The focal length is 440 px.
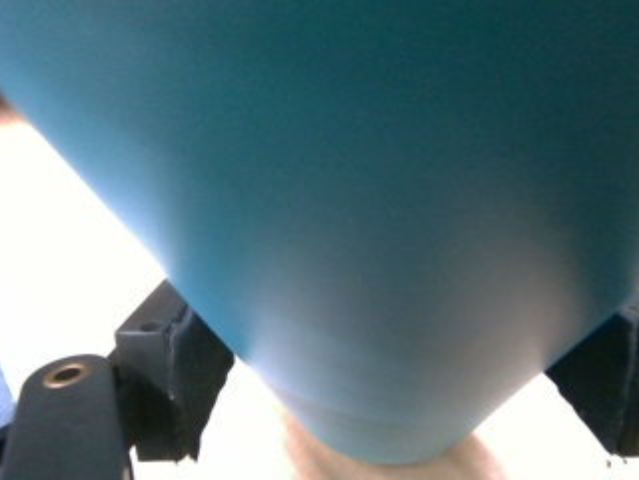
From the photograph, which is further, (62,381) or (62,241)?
(62,241)

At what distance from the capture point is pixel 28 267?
0.593ft

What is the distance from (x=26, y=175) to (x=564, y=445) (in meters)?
0.252

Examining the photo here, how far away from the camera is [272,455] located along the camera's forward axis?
124mm

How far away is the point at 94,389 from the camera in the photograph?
62 mm

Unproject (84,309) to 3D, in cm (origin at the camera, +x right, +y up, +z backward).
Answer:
(-8.6, -2.5, -16.5)

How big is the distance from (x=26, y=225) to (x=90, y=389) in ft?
0.553

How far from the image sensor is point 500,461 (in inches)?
4.55

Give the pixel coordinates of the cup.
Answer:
(360, 201)

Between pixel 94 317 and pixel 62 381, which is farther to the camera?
pixel 94 317

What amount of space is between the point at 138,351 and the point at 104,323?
0.103m

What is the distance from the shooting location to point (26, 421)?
0.056m

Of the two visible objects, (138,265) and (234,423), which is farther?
(138,265)

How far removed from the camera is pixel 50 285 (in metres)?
0.173

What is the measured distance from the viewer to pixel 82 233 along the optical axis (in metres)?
0.191

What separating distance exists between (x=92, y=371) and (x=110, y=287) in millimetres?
115

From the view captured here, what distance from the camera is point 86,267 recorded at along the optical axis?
178 millimetres

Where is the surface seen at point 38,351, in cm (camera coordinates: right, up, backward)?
(-9.7, -3.8, -15.5)
